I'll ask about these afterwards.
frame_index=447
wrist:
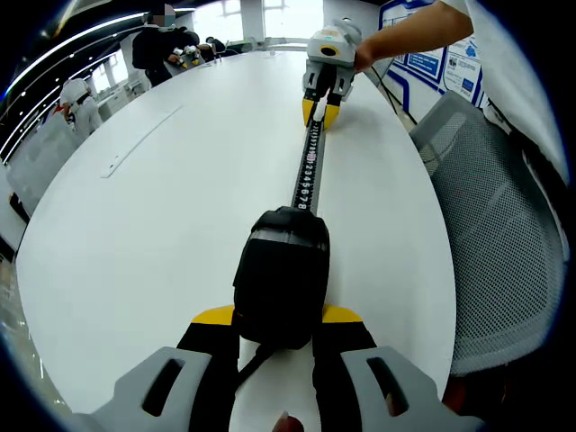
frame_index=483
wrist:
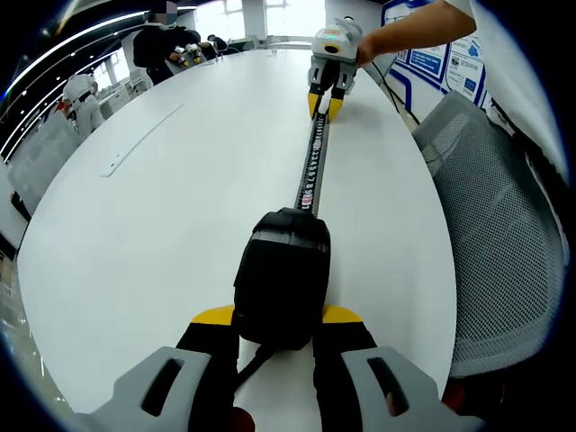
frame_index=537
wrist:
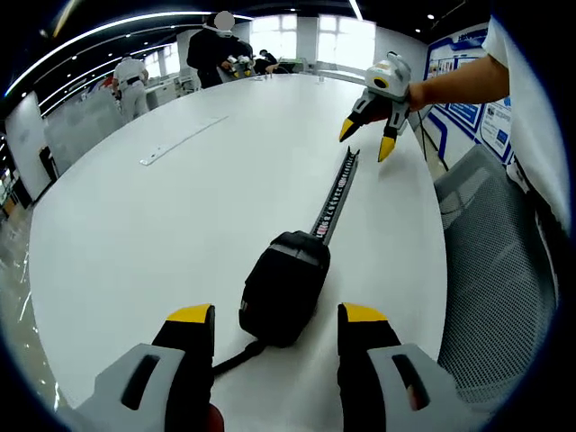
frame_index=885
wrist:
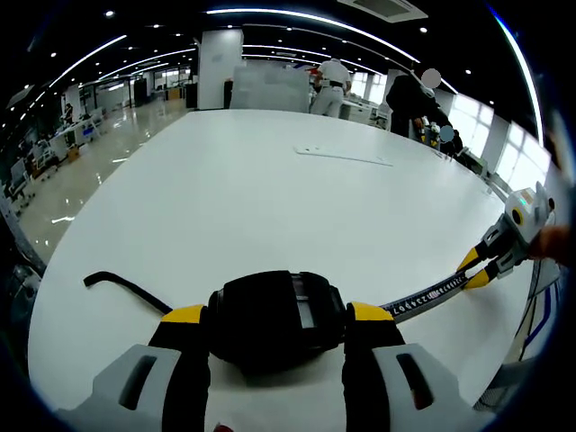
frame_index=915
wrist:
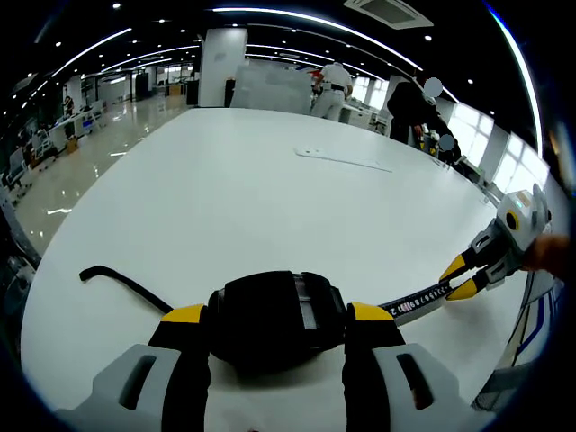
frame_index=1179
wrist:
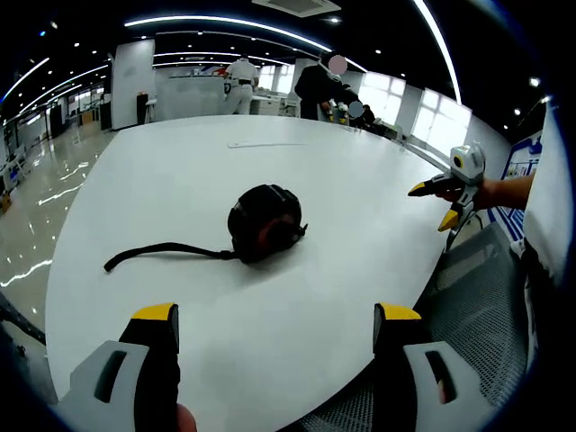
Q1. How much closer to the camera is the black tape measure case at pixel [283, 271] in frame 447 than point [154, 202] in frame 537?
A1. 0.178 m

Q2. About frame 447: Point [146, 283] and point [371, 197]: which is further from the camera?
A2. point [371, 197]

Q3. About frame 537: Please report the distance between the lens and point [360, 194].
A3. 0.280 m

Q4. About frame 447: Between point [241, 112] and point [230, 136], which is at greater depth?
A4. point [241, 112]

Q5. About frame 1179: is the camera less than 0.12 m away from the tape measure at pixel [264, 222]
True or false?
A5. false

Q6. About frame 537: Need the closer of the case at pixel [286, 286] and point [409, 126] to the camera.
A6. the case at pixel [286, 286]

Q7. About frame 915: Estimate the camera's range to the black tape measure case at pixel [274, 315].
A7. 0.078 m

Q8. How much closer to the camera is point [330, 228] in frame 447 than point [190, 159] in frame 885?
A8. 0.177 m

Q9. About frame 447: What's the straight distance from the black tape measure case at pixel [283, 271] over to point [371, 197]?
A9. 0.179 m

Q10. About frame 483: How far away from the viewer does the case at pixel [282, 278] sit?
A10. 0.077 m

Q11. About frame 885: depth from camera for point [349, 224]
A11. 0.263 m

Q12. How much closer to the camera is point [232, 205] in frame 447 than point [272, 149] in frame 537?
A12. 0.152 m

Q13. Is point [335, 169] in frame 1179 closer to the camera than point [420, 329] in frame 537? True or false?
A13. false

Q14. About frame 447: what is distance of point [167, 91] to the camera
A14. 0.581 m

